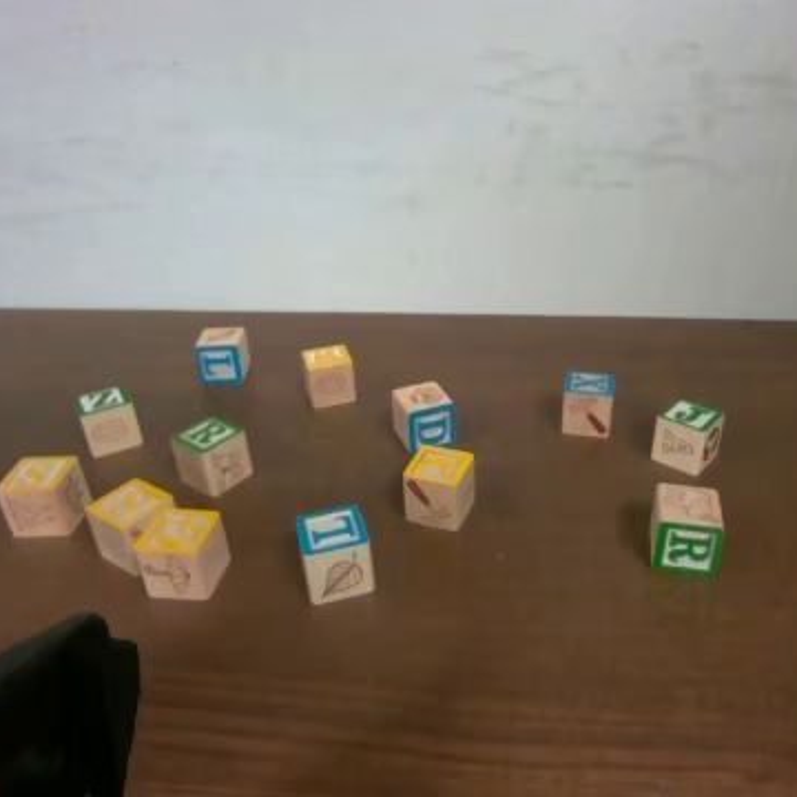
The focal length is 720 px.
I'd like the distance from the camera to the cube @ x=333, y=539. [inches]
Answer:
12.9
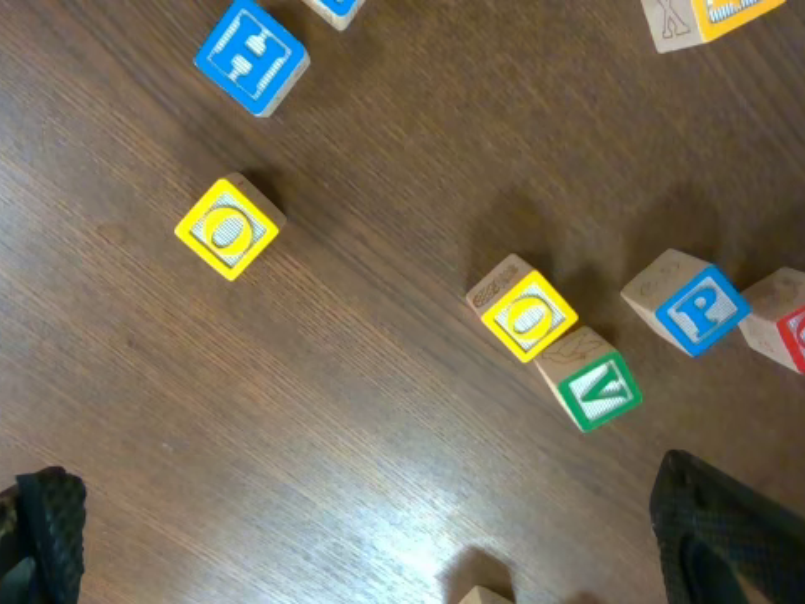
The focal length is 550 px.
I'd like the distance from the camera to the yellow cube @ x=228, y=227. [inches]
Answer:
8.4
